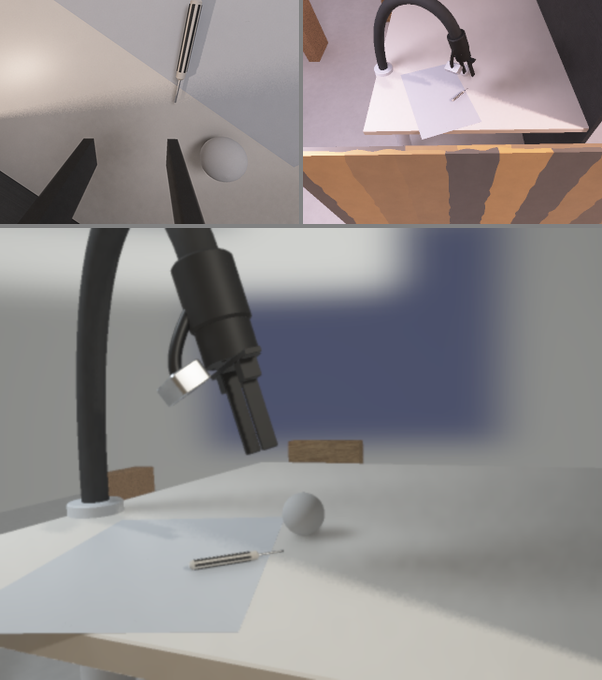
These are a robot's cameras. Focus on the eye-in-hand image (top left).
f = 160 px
In the eye-in-hand camera, how far vertically is the screwdriver seen at (188,41) from the gripper's approach line?
Answer: Up by 6.3 cm
how far till the fingertips are even with the screwdriver seen at (188,41)
Answer: Approximately 9.7 cm
How far do the fingertips need to slide left or right to match up with the screwdriver seen at (188,41)?
Answer: Right by 4.8 cm
